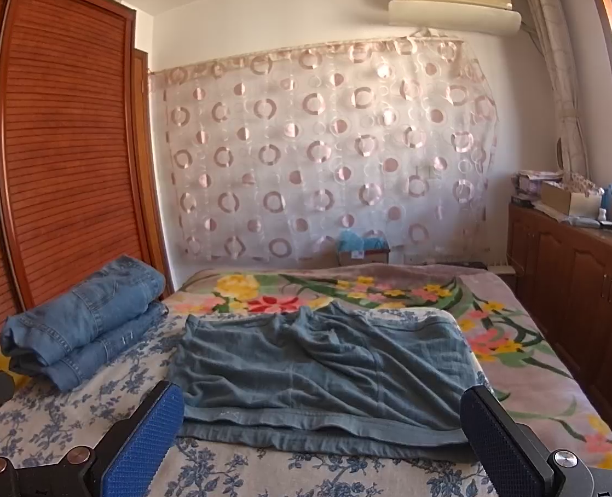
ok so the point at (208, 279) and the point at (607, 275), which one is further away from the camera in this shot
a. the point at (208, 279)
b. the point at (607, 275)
a
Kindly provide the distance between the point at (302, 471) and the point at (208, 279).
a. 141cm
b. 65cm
a
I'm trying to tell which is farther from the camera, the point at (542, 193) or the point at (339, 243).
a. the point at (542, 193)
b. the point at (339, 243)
b
